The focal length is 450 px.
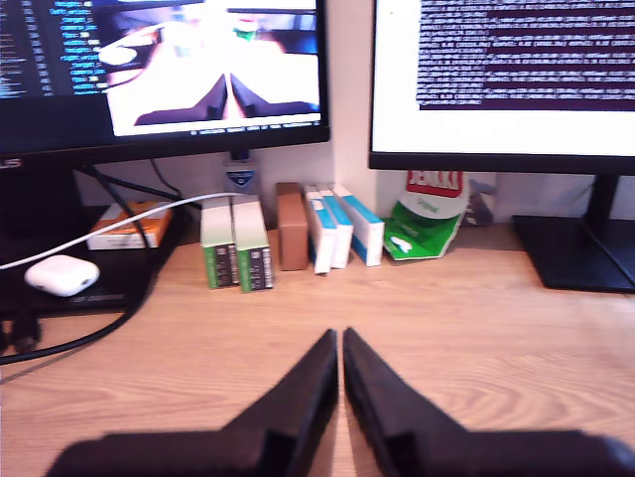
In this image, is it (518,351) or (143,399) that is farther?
(518,351)

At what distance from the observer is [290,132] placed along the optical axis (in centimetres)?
49.8

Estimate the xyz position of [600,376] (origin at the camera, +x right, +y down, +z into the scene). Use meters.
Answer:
(0.204, 0.096, 0.339)

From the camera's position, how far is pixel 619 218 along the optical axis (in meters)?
0.602

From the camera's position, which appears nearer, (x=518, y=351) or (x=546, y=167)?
(x=518, y=351)

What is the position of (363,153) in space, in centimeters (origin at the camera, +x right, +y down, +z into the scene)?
(4.5, -12.4, 58.9)

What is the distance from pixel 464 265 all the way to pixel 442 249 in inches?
1.29

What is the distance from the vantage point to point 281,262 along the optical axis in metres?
0.491

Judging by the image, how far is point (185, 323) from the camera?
40.9 cm

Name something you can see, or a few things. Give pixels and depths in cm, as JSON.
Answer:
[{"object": "white earbud case", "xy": [63, 275], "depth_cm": 42.2}]

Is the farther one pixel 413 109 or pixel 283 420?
pixel 413 109

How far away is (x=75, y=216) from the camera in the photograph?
0.521 m

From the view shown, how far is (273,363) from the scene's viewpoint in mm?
359

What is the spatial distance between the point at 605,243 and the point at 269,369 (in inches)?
16.50

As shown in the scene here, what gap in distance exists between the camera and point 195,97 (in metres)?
0.451

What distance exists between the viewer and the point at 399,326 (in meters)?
0.400

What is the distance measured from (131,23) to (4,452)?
0.358 m

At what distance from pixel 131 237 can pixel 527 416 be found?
1.376ft
